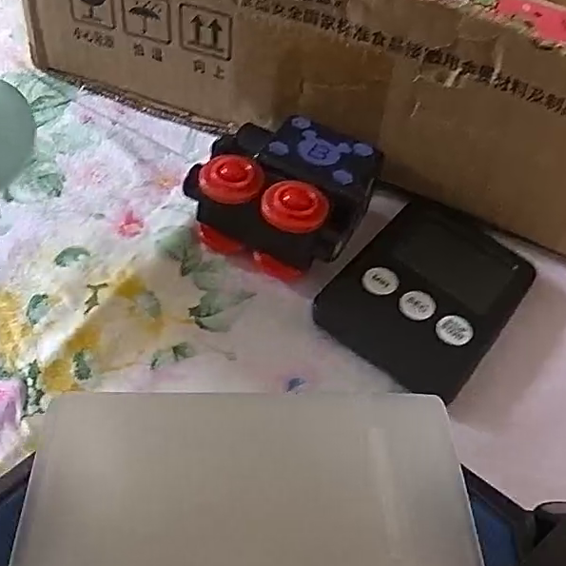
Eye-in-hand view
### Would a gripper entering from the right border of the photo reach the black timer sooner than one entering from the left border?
yes

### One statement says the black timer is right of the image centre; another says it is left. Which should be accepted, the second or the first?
the first

